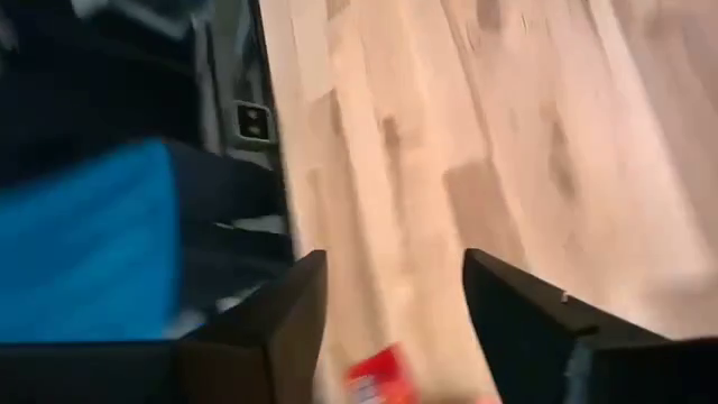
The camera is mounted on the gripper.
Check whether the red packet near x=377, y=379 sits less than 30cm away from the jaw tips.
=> yes
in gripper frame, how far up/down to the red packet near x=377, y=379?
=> down 19.6cm
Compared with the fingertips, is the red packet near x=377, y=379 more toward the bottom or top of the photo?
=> bottom
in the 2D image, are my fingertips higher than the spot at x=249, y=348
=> yes
